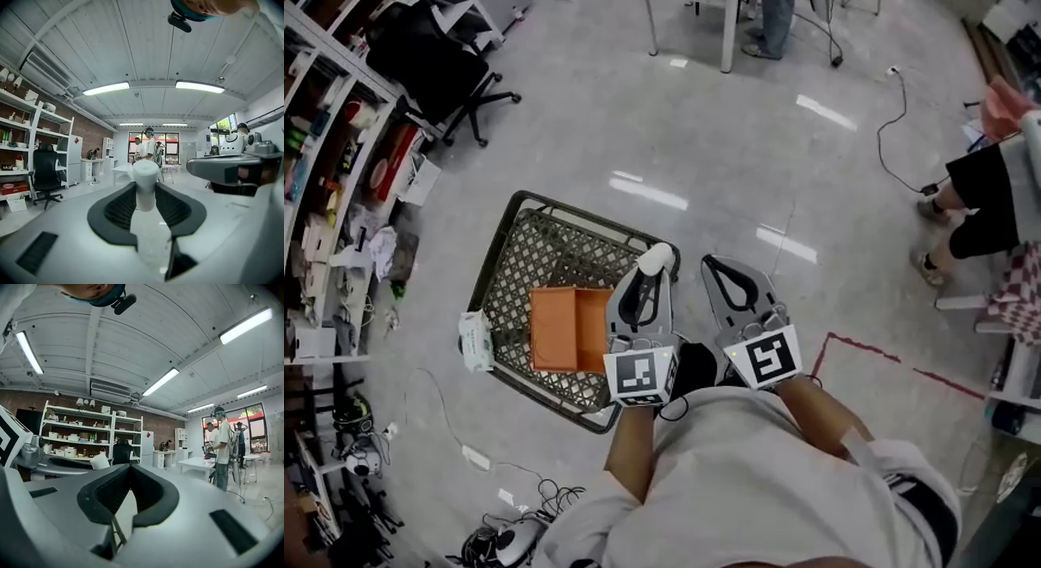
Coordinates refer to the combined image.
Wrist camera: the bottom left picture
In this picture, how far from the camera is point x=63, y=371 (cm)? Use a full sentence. From the lens, point x=63, y=371 is about 141.6 cm away.
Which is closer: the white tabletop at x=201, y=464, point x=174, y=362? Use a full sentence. Looking at the white tabletop at x=201, y=464 and point x=174, y=362, what sits nearer the lens is the white tabletop at x=201, y=464.
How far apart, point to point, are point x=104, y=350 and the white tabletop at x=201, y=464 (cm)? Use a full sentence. distance from point x=104, y=350 to the white tabletop at x=201, y=464 is roughly 280.4 cm
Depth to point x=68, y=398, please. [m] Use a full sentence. The depth of point x=68, y=398 is 2.279 m.
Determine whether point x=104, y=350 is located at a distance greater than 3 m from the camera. no
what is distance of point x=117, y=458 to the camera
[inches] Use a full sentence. Relative to the camera, point x=117, y=458 sits at a depth of 84.6 in.
